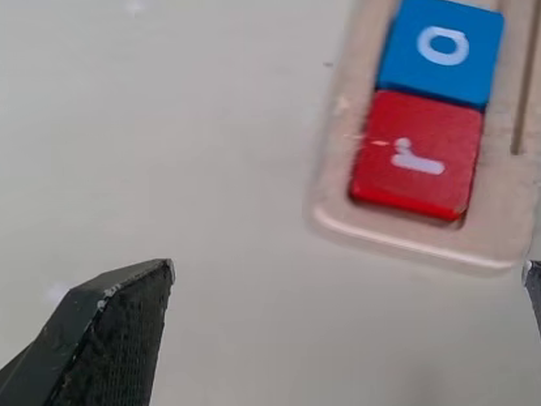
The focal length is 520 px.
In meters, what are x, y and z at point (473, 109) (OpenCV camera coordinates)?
(0.057, -0.027, 0.144)

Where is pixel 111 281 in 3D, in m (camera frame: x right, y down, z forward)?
(-0.025, 0.013, 0.083)

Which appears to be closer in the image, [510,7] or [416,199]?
[416,199]

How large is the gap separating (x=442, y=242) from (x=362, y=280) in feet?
0.08

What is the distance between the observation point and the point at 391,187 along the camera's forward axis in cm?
13.6

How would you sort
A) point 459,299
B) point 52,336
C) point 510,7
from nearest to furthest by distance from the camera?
point 52,336 < point 459,299 < point 510,7

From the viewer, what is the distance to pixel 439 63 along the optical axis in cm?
14.6

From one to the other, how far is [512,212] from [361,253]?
0.04 metres

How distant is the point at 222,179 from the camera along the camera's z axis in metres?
0.15

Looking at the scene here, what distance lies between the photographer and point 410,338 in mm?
130

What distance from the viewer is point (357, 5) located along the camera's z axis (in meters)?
0.16

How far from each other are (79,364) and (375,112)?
0.10m

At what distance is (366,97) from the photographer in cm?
14.8

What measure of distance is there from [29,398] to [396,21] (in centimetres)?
13.4

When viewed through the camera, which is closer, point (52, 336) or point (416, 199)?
point (52, 336)

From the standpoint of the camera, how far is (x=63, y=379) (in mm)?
62

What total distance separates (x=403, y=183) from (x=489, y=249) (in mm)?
29

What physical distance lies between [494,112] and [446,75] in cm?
1.8

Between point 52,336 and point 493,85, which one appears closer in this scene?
point 52,336

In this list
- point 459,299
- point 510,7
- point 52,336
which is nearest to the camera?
point 52,336

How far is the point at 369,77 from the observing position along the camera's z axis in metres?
0.15

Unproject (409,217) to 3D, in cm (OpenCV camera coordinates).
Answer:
(3.8, 0.4, 13.8)

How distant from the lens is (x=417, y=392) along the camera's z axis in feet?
0.41
